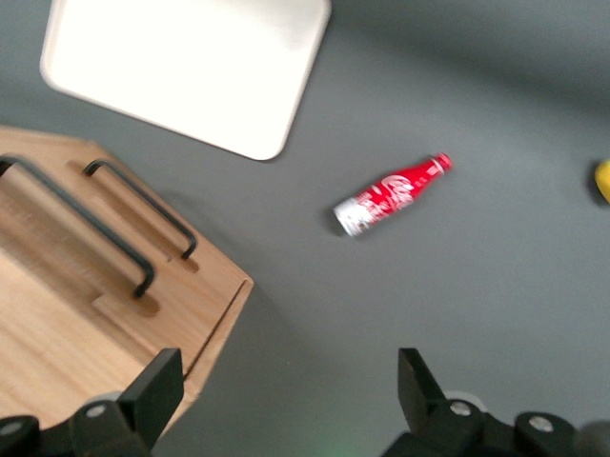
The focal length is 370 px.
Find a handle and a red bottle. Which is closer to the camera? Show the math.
Handle: pixel (7, 161), depth ≈ 32.1 cm
Red bottle: pixel (396, 190), depth ≈ 54.6 cm
Comparison: 32.1 < 54.6
Answer: handle
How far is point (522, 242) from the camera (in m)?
0.604
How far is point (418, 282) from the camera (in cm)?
61.4
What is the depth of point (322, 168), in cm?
58.5
